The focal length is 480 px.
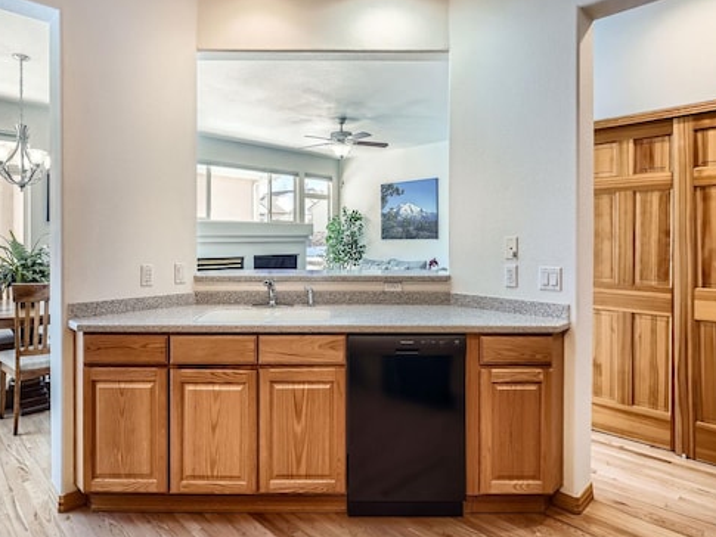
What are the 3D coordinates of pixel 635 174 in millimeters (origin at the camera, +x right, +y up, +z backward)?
(1690, 579, -3009)

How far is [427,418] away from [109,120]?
2108 millimetres

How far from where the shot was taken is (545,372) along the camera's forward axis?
2.25 meters

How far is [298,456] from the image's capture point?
7.31ft

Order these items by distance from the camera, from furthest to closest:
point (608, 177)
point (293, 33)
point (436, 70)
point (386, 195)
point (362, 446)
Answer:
point (386, 195) > point (436, 70) > point (608, 177) > point (293, 33) > point (362, 446)

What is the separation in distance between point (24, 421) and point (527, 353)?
3.38 meters

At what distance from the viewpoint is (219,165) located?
6.90 metres

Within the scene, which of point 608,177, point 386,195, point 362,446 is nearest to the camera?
point 362,446

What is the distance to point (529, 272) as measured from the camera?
2457 millimetres

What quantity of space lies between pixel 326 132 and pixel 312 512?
528 cm

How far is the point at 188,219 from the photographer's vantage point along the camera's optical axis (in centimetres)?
271

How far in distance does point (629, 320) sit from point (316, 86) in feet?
11.0

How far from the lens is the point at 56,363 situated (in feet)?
7.37

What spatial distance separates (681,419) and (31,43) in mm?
5099

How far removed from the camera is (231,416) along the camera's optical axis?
7.23ft

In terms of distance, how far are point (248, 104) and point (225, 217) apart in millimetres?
2367

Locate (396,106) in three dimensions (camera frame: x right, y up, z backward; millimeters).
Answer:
(432, 1858, -5464)

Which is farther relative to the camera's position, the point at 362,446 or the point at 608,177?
the point at 608,177

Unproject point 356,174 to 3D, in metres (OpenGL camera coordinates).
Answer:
(-0.04, 1.70, -8.63)

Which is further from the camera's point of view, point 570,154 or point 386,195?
point 386,195

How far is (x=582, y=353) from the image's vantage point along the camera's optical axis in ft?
7.72

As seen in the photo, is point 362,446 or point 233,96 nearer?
point 362,446

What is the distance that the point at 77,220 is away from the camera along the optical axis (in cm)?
225
